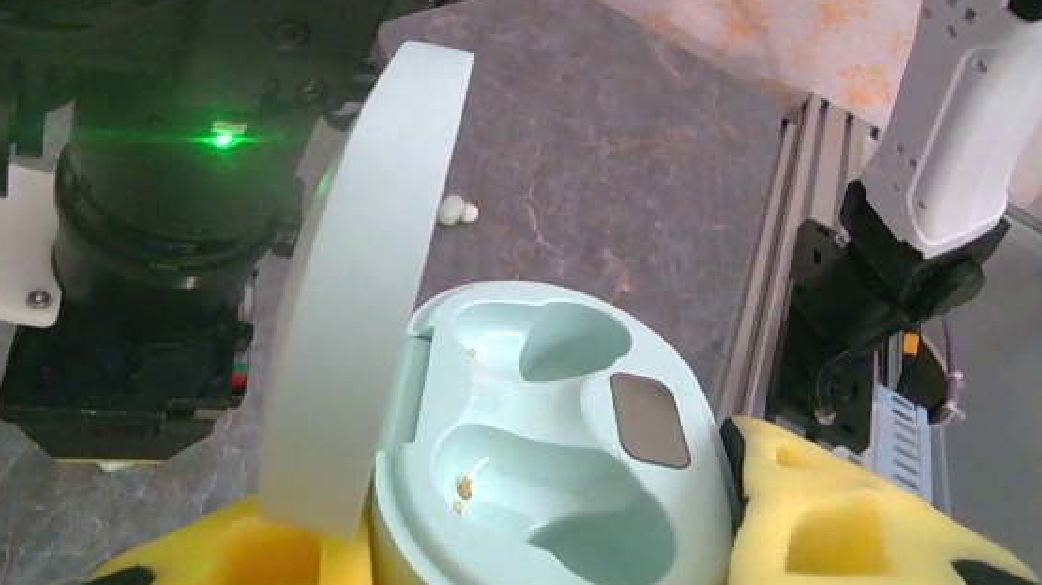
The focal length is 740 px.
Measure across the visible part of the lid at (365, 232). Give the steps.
Physical span ~ 4.9 cm
Edge pixels: (293, 523), (413, 43)
Span in pixels = sqrt((413 - 293)**2 + (523 - 43)**2) = 495 px
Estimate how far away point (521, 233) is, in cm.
49.6
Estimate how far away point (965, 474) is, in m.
0.497
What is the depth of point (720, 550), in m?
0.072
